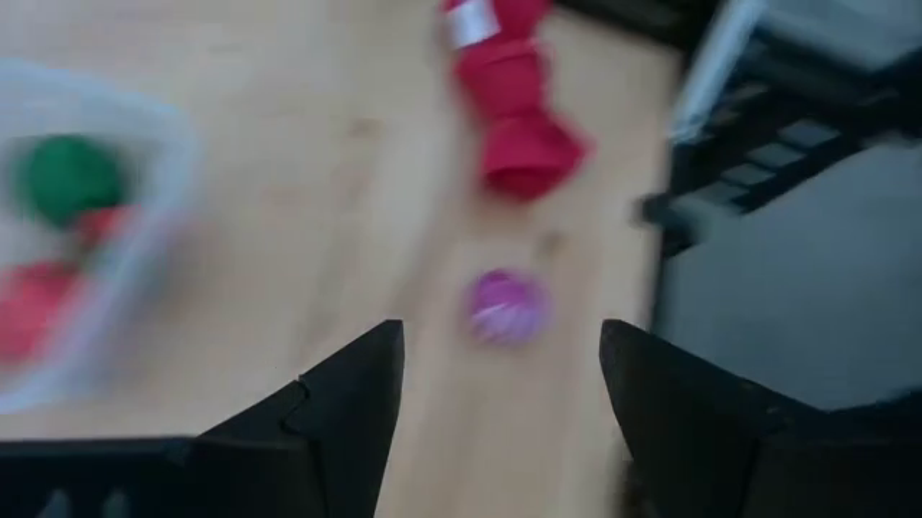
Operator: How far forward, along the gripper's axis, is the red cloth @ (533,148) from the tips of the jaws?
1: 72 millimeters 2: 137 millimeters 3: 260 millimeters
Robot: 3
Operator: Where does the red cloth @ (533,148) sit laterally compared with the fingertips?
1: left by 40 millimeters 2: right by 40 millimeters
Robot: 2
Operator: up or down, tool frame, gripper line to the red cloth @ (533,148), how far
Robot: up by 17 millimeters
